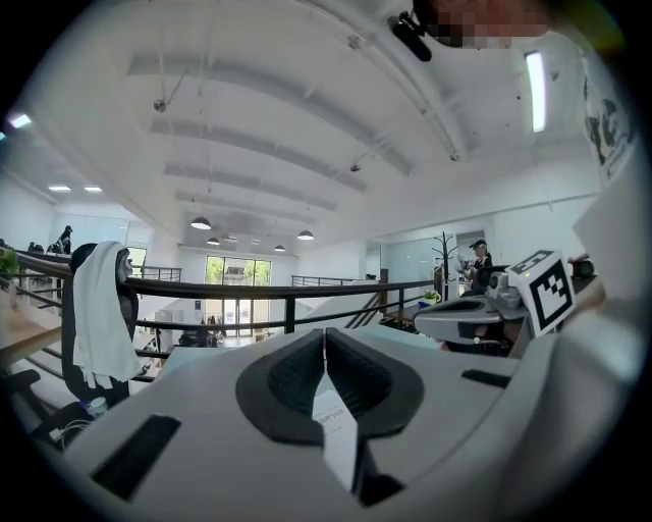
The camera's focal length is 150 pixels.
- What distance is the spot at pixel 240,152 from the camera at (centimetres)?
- 279.1 cm
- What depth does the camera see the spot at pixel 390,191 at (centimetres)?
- 391.1 cm
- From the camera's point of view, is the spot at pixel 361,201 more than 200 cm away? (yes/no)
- yes
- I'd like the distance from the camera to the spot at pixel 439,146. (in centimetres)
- 229.9 cm
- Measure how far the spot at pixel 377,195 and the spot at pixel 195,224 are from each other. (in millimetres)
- 4953 mm
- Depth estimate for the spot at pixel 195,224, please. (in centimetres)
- 300.2 cm
